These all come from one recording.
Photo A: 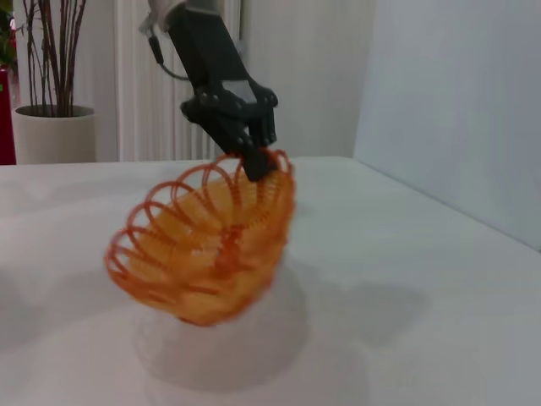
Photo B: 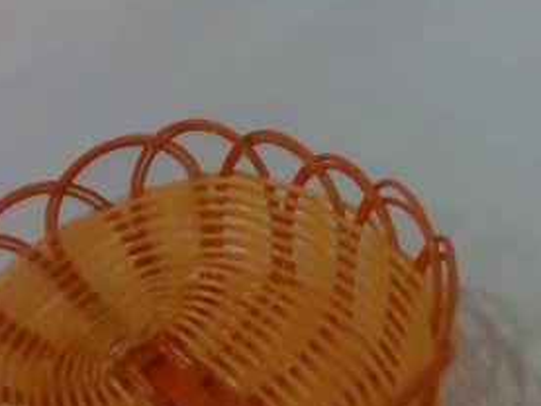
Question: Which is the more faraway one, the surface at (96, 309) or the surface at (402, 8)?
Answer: The surface at (402, 8).

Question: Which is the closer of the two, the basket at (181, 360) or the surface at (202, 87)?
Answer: The basket at (181, 360).

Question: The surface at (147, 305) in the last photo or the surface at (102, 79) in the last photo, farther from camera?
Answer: The surface at (102, 79) in the last photo.

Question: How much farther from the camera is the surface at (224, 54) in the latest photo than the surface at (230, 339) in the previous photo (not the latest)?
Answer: 18.4 centimeters.

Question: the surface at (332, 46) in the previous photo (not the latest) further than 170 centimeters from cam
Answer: No.

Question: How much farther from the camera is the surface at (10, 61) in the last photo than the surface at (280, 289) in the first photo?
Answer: 19.6 centimeters.

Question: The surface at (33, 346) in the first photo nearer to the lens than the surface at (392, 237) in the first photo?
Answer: Yes.

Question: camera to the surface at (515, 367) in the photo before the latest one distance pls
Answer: 39.7 centimeters.

